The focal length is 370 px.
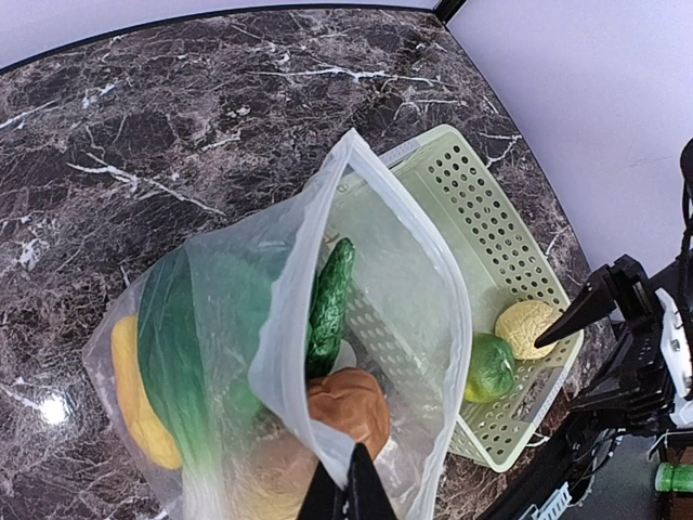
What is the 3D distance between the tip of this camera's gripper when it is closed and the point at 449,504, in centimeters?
34.0

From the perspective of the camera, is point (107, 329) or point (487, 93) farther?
point (487, 93)

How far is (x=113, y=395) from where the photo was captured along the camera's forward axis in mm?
253

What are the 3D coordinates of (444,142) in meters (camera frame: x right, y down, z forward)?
(0.115, -0.127, 0.373)

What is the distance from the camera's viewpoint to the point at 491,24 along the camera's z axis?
22.66 inches

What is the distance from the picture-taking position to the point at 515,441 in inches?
11.48

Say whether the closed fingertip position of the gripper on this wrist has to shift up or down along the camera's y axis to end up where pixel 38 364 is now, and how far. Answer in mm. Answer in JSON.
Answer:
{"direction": "down", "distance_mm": 33}

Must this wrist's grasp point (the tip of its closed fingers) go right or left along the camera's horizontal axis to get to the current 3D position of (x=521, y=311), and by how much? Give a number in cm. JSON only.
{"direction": "right", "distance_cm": 20.1}

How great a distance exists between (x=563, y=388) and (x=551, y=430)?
0.211 feet

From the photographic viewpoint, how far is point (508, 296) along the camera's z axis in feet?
1.378

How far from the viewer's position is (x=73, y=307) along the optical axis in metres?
0.259

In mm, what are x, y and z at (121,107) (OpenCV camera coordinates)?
(-225, -161, 321)

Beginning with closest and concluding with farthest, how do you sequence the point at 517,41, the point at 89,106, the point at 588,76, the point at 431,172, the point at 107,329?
the point at 107,329 < the point at 89,106 < the point at 431,172 < the point at 588,76 < the point at 517,41

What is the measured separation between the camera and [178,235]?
31.2 cm

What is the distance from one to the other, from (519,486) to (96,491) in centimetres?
46.3

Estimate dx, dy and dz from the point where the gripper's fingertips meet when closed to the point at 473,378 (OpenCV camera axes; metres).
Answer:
(0.129, 0.059, 0.238)

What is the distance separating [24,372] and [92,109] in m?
0.264

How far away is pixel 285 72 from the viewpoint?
1.345ft

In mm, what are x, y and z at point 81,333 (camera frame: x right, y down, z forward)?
(-214, 60, 257)

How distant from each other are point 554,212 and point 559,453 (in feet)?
1.233

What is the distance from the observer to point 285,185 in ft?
1.203

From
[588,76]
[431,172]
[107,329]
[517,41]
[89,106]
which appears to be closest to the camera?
[107,329]

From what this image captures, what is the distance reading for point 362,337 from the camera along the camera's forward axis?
1.001 ft

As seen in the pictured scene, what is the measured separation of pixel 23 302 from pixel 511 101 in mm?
796

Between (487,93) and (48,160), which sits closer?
(48,160)

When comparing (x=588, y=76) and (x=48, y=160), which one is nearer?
(x=48, y=160)

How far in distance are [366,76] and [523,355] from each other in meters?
0.401
